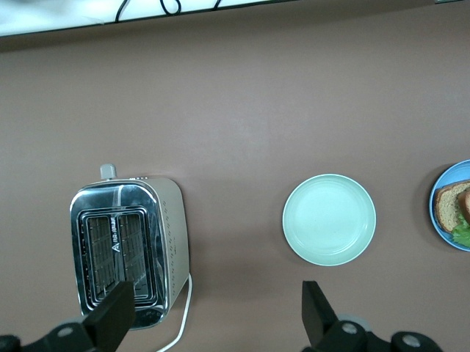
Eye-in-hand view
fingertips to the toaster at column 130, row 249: 0.363 m.
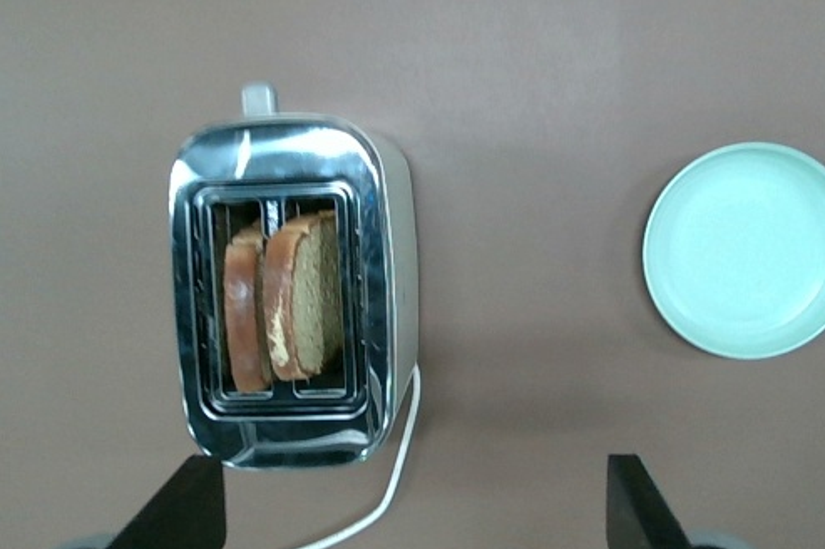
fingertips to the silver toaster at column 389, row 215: 0.303 m.
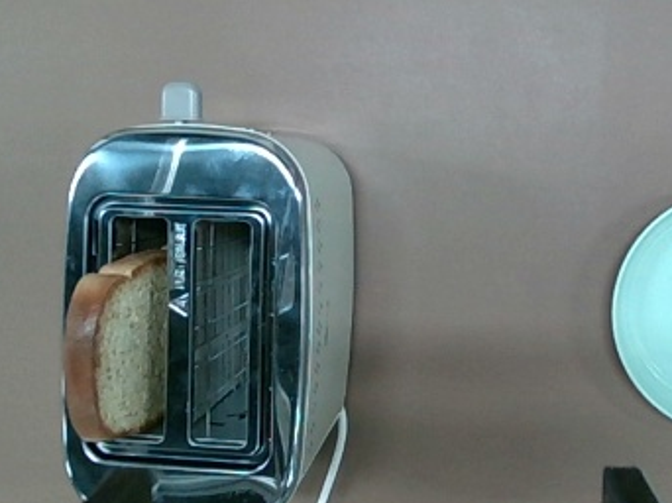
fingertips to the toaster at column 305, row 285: 0.305 m.
